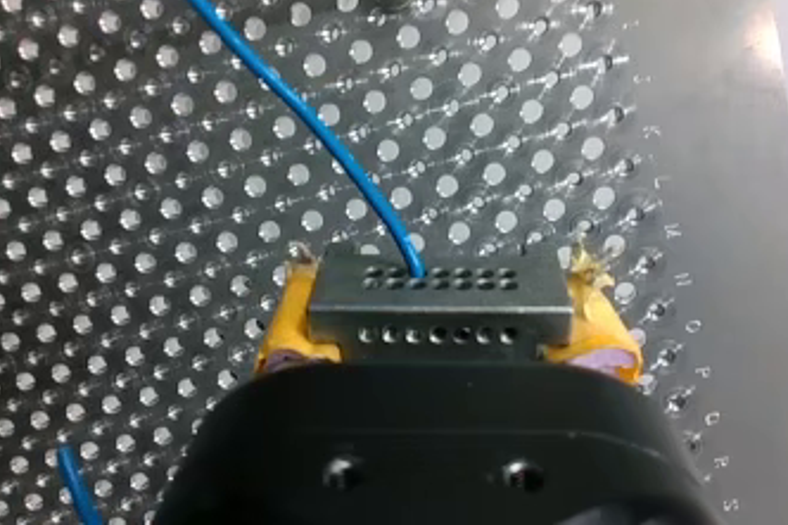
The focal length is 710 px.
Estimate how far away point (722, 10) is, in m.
0.265
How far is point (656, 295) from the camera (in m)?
0.289
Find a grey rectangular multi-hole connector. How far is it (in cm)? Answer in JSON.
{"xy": [485, 310], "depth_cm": 11.6}
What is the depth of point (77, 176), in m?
0.317
